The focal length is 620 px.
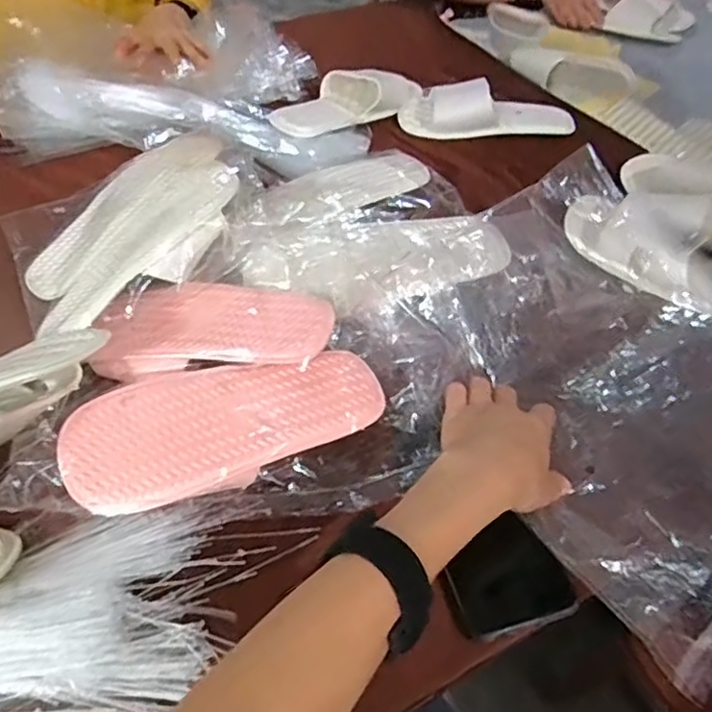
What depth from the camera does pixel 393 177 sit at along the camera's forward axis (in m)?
0.646

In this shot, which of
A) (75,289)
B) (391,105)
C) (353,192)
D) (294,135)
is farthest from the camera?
(391,105)

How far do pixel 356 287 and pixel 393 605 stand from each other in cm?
28.4

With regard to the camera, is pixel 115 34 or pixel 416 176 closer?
pixel 416 176

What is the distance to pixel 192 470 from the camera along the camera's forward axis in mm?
433

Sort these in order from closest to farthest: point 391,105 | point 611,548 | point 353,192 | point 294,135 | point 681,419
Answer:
1. point 611,548
2. point 681,419
3. point 353,192
4. point 294,135
5. point 391,105

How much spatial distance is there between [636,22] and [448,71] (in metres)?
0.596

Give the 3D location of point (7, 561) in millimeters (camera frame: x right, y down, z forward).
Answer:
(-228, 134, 411)

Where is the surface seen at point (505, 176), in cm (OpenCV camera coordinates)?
(18.3, -22.0, 75.7)

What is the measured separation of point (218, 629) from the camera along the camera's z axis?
0.400 m

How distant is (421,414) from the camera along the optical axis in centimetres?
49.1

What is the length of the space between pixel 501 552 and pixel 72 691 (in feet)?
0.970

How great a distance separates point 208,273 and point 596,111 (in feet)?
2.633

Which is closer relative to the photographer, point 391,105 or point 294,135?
point 294,135

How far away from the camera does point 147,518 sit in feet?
1.429

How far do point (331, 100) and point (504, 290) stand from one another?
0.425m

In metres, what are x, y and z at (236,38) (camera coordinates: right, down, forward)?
(-0.183, -0.487, 0.941)

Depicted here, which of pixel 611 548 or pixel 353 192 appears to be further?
pixel 353 192

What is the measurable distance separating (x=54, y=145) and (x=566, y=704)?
1175 millimetres

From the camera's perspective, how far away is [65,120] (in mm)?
755

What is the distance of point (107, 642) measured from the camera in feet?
1.246

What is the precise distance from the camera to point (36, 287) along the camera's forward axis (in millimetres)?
586

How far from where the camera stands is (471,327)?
1.793 ft
